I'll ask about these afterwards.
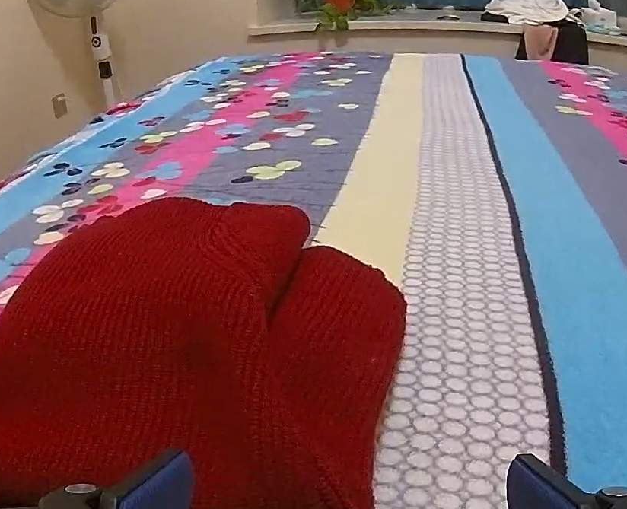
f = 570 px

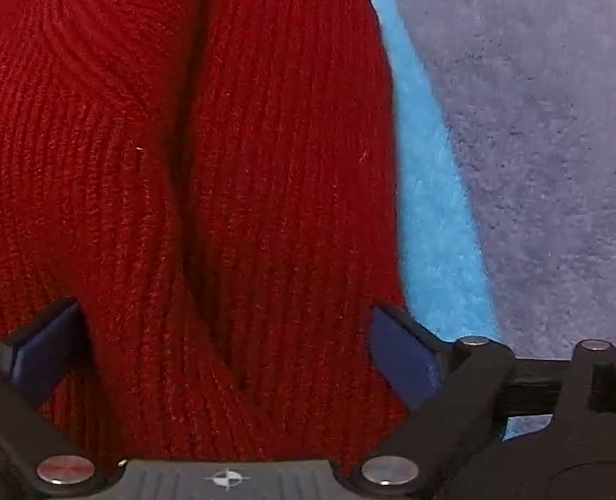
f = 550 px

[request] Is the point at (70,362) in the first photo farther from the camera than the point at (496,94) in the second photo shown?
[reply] yes
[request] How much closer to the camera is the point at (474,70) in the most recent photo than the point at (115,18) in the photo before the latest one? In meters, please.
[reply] 1.912 metres
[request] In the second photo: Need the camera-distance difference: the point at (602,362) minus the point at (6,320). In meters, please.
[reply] -0.053 metres
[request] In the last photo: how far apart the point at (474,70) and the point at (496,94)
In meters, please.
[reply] 0.017 metres
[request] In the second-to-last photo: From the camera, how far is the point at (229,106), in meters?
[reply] 1.142 metres
